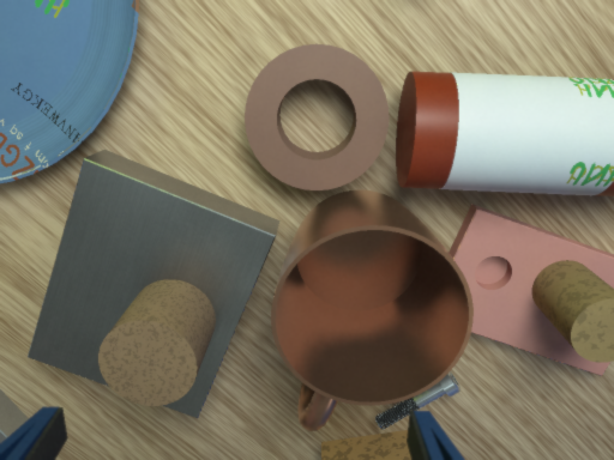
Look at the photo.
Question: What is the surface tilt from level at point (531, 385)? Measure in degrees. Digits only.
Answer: 0

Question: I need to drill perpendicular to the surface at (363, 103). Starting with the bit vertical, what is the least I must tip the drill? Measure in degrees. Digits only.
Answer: 0

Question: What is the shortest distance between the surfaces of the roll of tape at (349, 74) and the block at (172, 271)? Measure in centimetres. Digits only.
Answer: 2.2

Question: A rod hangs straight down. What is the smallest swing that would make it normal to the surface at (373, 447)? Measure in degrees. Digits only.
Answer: 90

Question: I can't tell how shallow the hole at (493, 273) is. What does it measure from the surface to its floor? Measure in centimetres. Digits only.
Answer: 0.7

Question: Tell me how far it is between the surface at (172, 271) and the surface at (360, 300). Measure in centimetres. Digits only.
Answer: 9.0

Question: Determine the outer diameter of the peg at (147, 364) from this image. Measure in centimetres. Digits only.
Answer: 3.8

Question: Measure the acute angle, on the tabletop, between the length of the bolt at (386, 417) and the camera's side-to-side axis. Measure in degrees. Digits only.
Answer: 36

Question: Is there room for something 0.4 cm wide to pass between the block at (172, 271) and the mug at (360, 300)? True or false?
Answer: true

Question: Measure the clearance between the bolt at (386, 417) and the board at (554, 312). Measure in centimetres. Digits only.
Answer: 2.5

